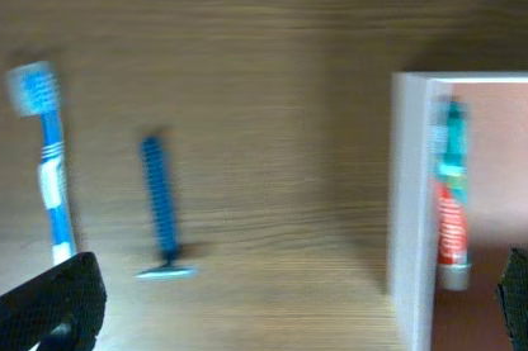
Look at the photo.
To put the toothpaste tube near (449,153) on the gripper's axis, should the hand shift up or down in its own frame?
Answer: down
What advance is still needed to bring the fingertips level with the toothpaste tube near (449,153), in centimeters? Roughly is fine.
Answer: 20
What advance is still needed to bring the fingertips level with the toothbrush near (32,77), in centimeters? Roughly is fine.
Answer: 22
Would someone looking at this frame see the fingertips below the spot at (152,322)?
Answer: no
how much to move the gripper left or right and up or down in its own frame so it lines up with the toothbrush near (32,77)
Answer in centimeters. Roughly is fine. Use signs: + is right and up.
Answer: [-21, -3]
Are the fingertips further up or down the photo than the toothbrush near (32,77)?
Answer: down
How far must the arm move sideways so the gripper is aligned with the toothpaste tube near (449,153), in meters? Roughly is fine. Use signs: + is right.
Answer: +0.11
